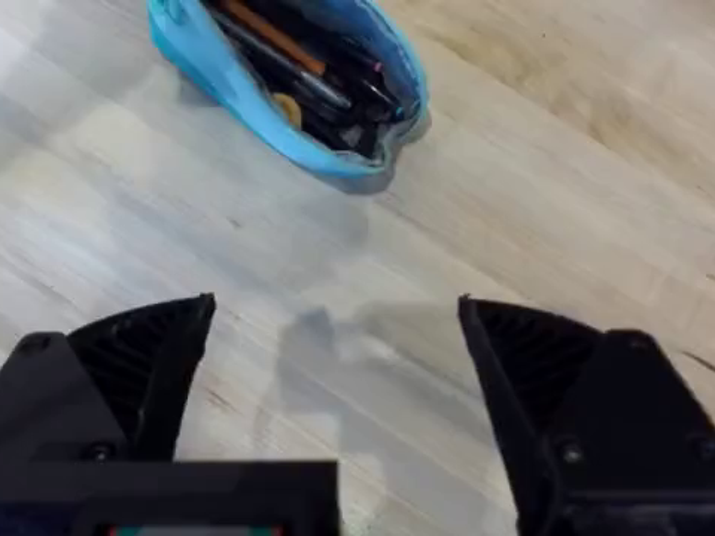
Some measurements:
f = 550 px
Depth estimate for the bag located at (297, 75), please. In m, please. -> That's 0.404m.
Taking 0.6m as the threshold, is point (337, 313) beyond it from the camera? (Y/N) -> N.
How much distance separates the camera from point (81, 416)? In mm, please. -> It's 113mm away.
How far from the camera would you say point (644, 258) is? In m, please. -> Approximately 0.439m.
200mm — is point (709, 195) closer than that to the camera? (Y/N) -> N.
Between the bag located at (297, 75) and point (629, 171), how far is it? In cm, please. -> About 27.1cm, straight-line.
